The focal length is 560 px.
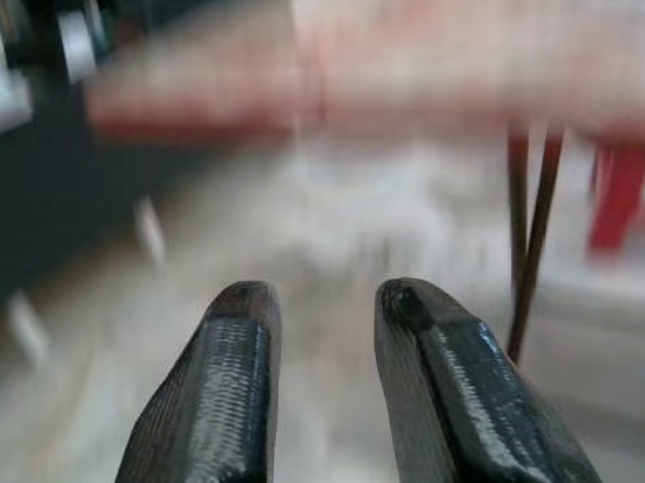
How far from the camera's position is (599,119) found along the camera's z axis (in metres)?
0.242

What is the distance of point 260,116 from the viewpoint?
0.321 metres

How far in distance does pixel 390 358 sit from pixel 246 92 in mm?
296

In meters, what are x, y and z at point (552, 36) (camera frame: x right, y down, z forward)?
(0.135, -0.121, 0.341)

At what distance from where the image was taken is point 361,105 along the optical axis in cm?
30.4

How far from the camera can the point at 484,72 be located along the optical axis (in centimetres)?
31.1

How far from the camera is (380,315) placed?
0.319 feet

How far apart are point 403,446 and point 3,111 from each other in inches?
40.48

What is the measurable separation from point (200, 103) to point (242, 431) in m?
0.325

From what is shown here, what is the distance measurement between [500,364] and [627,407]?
1.028m

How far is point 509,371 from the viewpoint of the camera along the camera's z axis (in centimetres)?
6.8

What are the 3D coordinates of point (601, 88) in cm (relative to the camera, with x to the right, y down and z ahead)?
(12.9, -7.1, 26.9)

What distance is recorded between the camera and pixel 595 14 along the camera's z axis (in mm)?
362

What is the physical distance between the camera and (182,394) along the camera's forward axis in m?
0.061

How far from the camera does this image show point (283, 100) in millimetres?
334

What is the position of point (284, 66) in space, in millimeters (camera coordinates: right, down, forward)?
(-26, -121, 389)
